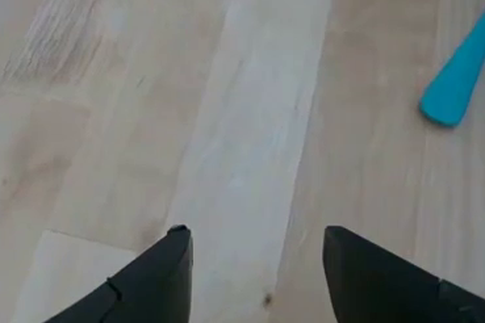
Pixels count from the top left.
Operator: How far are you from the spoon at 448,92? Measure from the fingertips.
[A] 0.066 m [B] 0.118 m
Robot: [B] 0.118 m
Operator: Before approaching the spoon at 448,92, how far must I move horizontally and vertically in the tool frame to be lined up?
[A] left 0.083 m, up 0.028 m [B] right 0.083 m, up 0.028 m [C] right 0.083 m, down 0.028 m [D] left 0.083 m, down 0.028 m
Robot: [B] right 0.083 m, up 0.028 m
